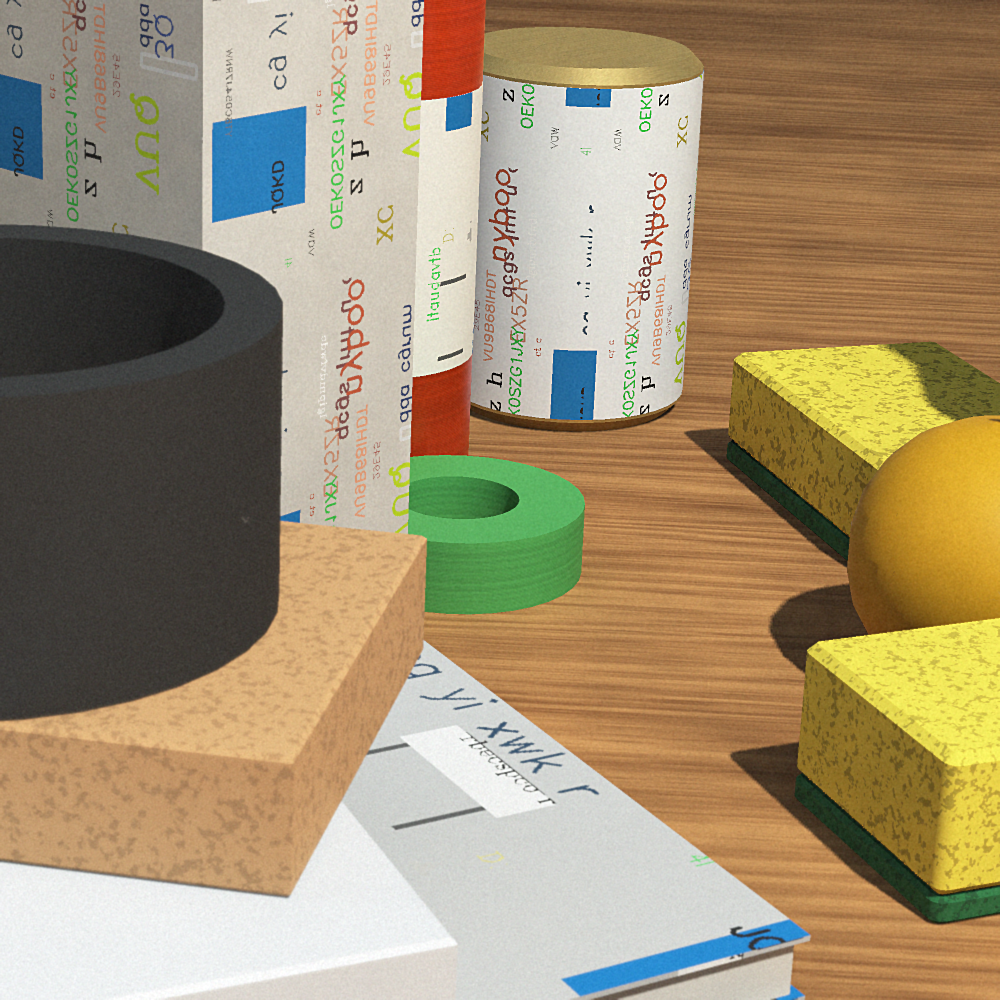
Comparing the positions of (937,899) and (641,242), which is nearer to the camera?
(937,899)

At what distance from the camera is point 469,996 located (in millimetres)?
407

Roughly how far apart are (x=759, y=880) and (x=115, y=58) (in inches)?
8.43

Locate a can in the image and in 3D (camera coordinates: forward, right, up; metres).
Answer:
(584, 226), at (0.778, 0.025, 0.080)

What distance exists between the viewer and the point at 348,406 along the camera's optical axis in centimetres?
59.3

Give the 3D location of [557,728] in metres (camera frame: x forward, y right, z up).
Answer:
(0.605, 0.013, -0.052)

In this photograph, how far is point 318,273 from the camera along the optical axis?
57.4cm

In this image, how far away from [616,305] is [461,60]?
118 mm

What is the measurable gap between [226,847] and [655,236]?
1.442ft

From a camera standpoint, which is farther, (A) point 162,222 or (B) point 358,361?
(B) point 358,361

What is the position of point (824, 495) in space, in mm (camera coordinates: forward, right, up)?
(720, 88, 1)

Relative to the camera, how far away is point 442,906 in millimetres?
433

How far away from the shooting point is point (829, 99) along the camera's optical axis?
1291mm

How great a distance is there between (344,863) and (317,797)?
0.41 inches

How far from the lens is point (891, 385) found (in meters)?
0.75

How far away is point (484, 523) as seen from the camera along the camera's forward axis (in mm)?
673

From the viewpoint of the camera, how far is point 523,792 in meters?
0.47

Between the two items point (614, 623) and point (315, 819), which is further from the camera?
point (614, 623)
